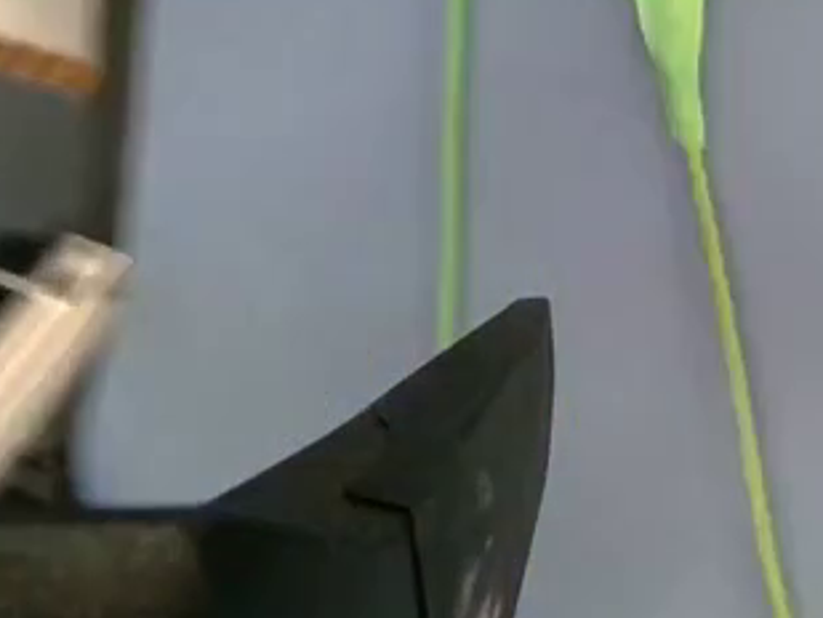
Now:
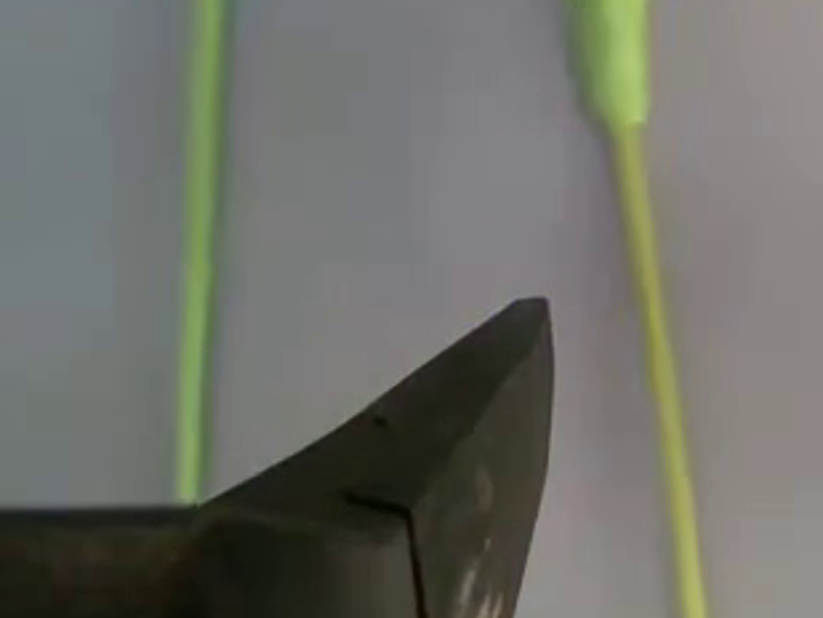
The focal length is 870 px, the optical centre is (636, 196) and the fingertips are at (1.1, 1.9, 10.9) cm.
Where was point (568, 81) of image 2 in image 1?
[659, 124]
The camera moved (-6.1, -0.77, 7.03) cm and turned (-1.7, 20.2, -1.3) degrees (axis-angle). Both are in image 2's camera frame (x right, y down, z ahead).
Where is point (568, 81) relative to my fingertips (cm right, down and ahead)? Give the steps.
Match in image 1: (659, 124)
Lens distortion: small
Corrected for the turn = (659, 124) rotated by (1.7, -20.2, 1.3) degrees = (343, 90)
Parallax in x = 343 - 568 = -225 px
Pixels from centre = 343 - 636 = -293 px
Depth = (focal length * move right - pixels from centre * move ahead) / parallax = (870 * (-6.1) - (-293) * 7.03) / (-225) = (-5307 - (-2059.79)) / (-225) = -3247.21 / (-225) = 14.4 cm
Right of the camera = (x - centre x) * depth / focal length = (568 - 636) * 14.4 / 870 = -1.1 cm
Down from the camera = (y - centre y) * depth / focal length = (81 - 196) * 14.4 / 870 = -1.9 cm
Offset = (right, down, depth) - fingertips = (-1.1, -1.9, 14.4) - (1.1, 1.9, 10.9) = (-2.2, -3.8, 3.5) cm
If I closed now, would that point be between the fingertips? no
